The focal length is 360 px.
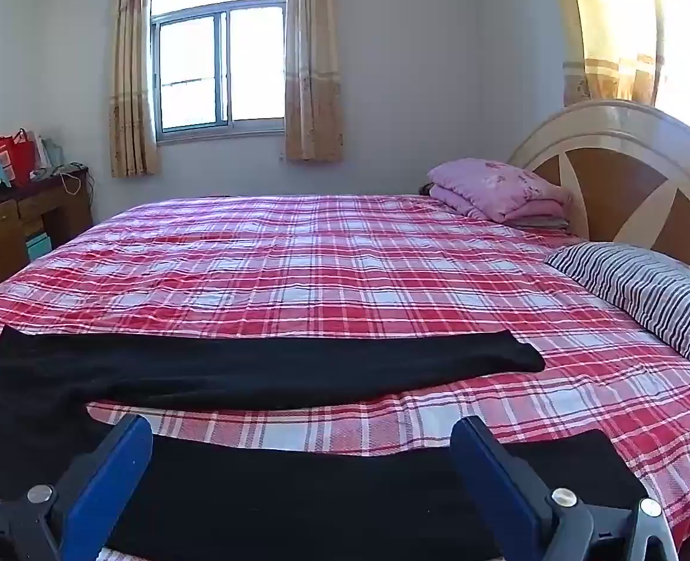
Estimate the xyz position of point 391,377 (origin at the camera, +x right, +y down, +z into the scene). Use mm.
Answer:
(57, 115, 426)

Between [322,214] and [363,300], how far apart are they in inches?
26.85

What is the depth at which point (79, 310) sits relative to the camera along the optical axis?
558mm

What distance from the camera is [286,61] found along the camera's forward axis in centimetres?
200.0

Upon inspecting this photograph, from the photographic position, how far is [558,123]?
124.9 centimetres

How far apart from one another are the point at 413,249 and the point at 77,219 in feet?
7.92

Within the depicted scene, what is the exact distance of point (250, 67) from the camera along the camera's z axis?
84.38 inches

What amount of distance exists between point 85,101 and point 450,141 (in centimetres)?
268.2

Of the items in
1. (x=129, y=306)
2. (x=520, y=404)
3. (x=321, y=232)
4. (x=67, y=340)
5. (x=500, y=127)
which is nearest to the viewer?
(x=520, y=404)

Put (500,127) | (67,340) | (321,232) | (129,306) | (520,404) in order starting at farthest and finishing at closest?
1. (500,127)
2. (321,232)
3. (129,306)
4. (67,340)
5. (520,404)

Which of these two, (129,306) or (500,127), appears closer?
(129,306)

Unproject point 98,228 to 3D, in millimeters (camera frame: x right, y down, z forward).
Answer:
(-914, -217, 1133)

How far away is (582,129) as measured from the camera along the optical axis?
1.10m

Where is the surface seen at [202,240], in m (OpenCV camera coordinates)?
(-0.398, -0.118, 0.966)

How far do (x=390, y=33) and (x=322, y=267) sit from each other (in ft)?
6.92

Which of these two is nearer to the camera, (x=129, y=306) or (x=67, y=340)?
(x=67, y=340)

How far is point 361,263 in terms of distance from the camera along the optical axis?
0.80 metres

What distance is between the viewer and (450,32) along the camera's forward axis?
2031 mm

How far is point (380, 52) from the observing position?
2080mm

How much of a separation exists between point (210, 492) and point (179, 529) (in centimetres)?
4.7

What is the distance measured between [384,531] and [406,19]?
8.808 feet

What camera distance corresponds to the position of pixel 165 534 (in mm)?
222
